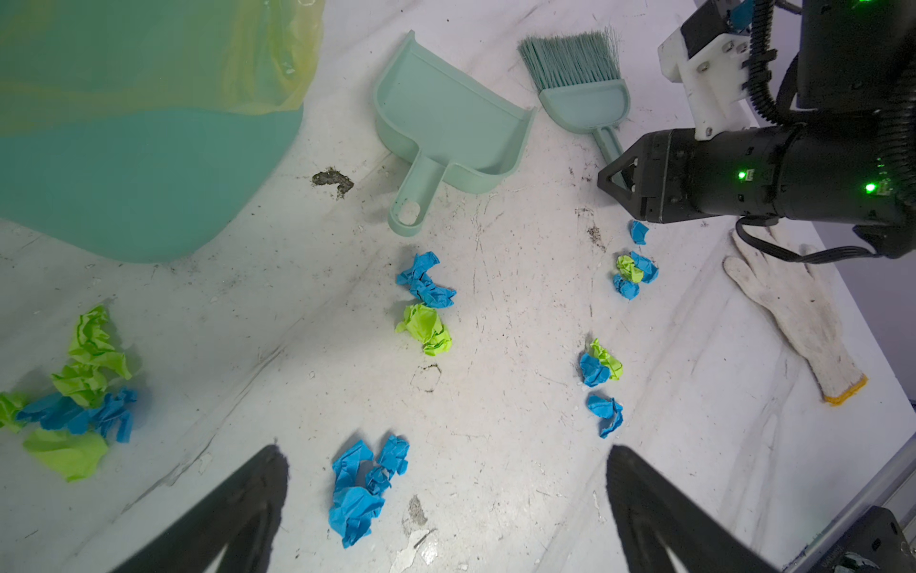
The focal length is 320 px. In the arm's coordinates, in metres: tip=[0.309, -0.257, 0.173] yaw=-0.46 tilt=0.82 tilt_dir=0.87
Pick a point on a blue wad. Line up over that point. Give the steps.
Blue wad: pixel (357, 495)
Where the gripper would land: (393, 427)
Offset right in the picture ≈ -0.023 m
Offset up in the picture ≈ -0.036 m
Picture right, in the arm's axes = (cos(yaw), sin(yaw)) = (cos(-0.46), sin(-0.46)) = (0.896, -0.444)
Picture up, in the arm's axes = (-sin(yaw), cos(yaw)) = (0.444, 0.896)
Move = offset right · picture right + offset up · picture up = -0.023 · (0.896, -0.444) + (-0.036) · (0.444, 0.896) = (-0.037, -0.022) m
New position = tip + move = (0.309, -0.257) + (-0.037, -0.022) = (0.272, -0.279) m
Distance to move = √((-0.037)² + (-0.022)²) = 0.043 m
Lined up already (within 0.02 m)? 0.043 ≥ 0.02, so no
